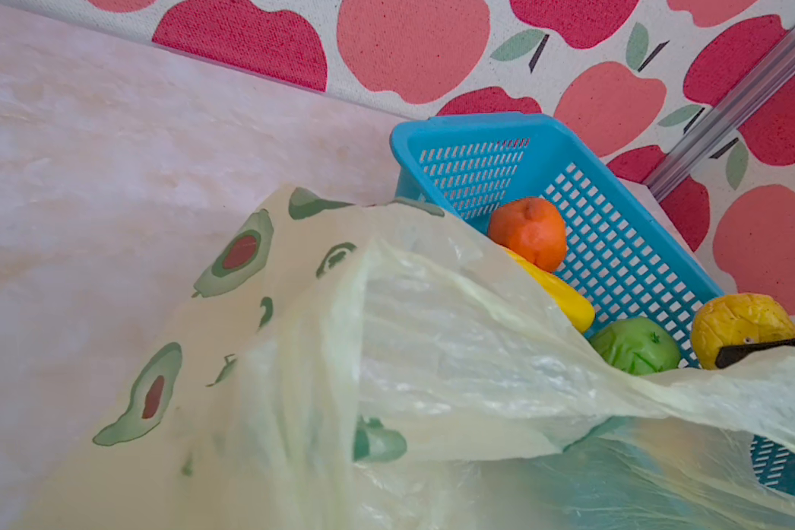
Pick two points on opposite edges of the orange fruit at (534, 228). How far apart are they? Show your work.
Physical span ~ 6.4 cm
Edges: (499, 207), (566, 248)
Apparent span = sqrt((566 - 499)**2 + (248 - 207)**2) = 79 px
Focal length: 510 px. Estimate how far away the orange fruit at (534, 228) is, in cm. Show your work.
Distance from the camera = focal length * physical span / apparent span = 510 * 6.4 / 79 = 41.3 cm
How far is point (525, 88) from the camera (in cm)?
66.8
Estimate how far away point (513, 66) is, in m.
0.639
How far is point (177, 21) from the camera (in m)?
0.496
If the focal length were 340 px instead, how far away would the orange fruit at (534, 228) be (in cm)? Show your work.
Distance from the camera = focal length * physical span / apparent span = 340 * 6.4 / 79 = 27.5 cm
